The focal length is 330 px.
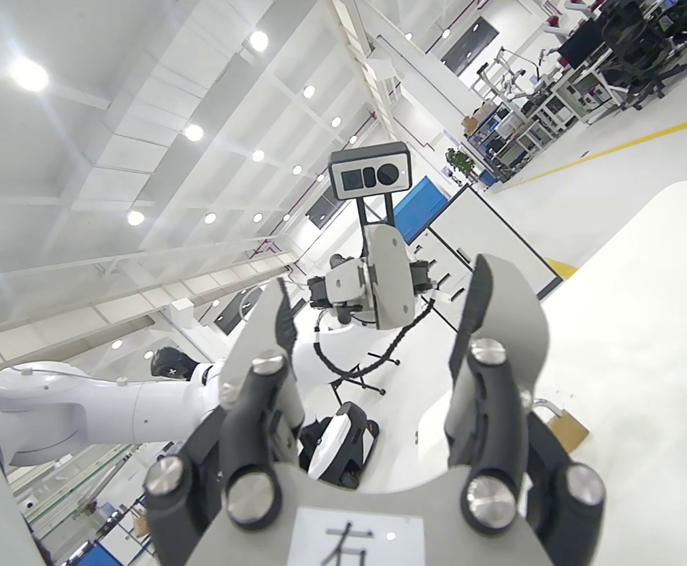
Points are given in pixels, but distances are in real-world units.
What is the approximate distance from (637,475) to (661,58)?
4944mm

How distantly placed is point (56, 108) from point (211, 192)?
2.403 metres

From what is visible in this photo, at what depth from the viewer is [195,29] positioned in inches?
130.79

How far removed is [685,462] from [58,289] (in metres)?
6.126

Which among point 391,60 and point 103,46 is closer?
point 103,46

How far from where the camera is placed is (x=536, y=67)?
5.128 m

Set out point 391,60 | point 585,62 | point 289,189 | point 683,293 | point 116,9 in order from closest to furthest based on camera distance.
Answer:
point 683,293 → point 116,9 → point 585,62 → point 391,60 → point 289,189

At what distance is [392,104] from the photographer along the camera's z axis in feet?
20.751

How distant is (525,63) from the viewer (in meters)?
5.326

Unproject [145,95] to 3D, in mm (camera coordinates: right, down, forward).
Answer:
(-2159, -2062, 3524)

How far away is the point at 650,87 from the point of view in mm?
3037

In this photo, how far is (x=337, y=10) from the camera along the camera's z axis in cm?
411.8

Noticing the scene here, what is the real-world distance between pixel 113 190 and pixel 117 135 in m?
0.774

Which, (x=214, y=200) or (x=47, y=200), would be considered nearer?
(x=47, y=200)

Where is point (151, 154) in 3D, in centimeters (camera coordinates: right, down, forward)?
(-239.5, -163.0, 411.8)

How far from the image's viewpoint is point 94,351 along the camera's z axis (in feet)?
17.394

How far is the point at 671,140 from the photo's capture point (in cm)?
208.8
